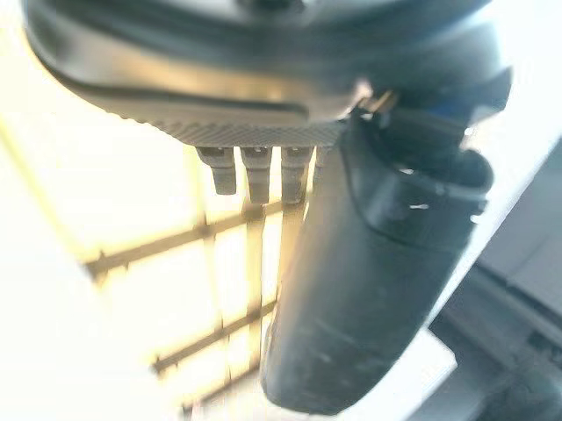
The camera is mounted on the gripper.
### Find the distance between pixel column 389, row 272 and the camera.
Approximately 62 millimeters.

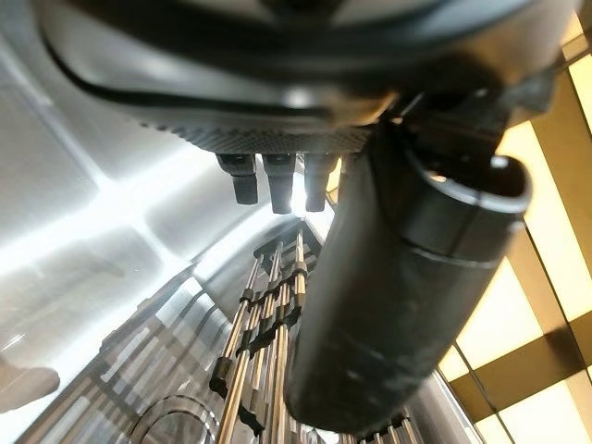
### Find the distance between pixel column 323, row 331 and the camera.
Approximately 68 millimeters.

